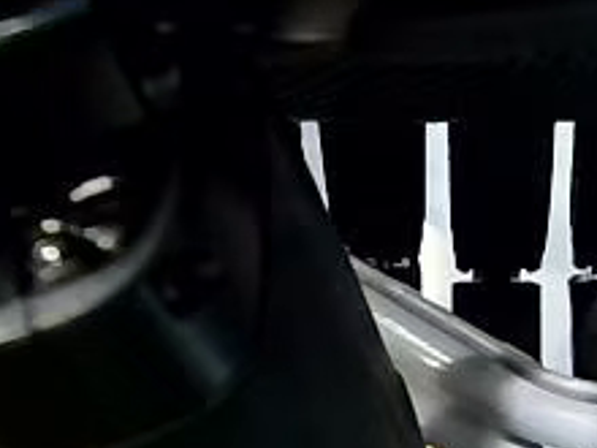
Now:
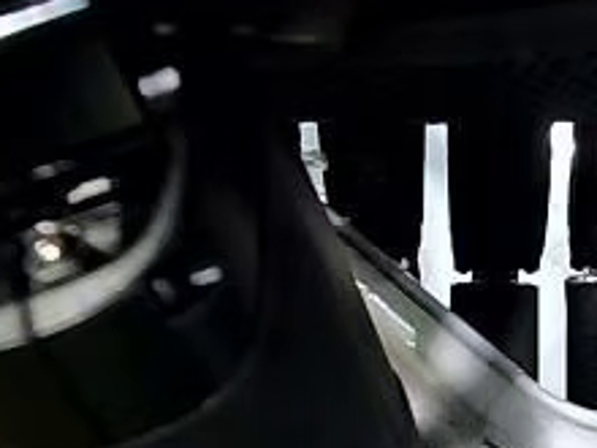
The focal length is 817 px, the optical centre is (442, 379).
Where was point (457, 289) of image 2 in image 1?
on the gripper
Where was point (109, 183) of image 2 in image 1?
on the gripper
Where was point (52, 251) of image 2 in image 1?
on the gripper
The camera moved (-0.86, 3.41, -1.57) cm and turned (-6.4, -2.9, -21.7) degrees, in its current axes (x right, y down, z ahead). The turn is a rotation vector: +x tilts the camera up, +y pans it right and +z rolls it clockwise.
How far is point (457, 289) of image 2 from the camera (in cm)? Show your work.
Same point in image 1: it moves with the camera, so can't triangulate
Depth by eye ≈ 13.4 cm
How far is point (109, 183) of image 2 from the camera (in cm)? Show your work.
Same point in image 1: it moves with the camera, so can't triangulate
Depth by eye ≈ 5.2 cm
